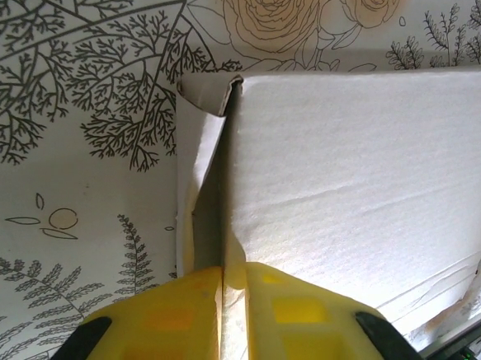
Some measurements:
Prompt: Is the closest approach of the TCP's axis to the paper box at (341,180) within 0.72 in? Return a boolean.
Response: False

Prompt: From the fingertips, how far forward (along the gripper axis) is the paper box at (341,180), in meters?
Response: 0.029 m.

